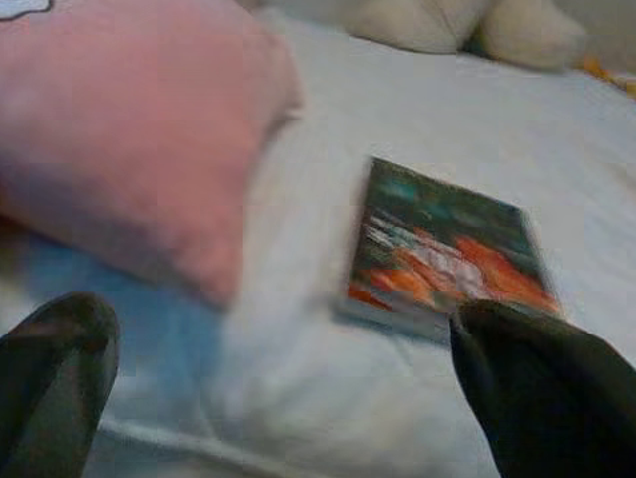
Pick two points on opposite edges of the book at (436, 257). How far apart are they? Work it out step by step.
True size ≈ 14.2 cm
Edges: (357, 237), (548, 287)
Size in pixels = √((548 − 357)² + (287 − 237)²) = 197 px
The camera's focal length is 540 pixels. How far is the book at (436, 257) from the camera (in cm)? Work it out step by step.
Distance = focal length × true size / size in pixels = 540 × 14.2 / 197 = 38.9 cm
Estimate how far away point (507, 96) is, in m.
0.87
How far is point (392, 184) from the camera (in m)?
0.45
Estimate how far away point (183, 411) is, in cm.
30.6
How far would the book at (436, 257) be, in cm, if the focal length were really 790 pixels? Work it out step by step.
Distance = focal length × true size / size in pixels = 790 × 14.2 / 197 = 56.9 cm
